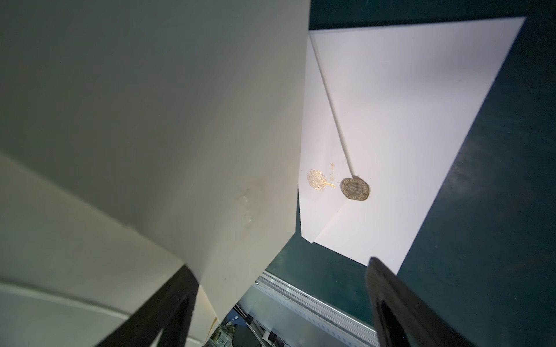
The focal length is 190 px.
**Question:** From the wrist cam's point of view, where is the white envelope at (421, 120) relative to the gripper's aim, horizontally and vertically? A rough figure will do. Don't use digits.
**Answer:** Right by nine centimetres / up by six centimetres.

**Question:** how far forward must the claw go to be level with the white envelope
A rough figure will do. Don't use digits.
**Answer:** Five centimetres.

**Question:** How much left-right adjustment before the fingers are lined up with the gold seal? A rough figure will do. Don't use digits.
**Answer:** Right by seven centimetres.

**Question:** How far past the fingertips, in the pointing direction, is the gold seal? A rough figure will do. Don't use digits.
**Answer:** Eight centimetres.

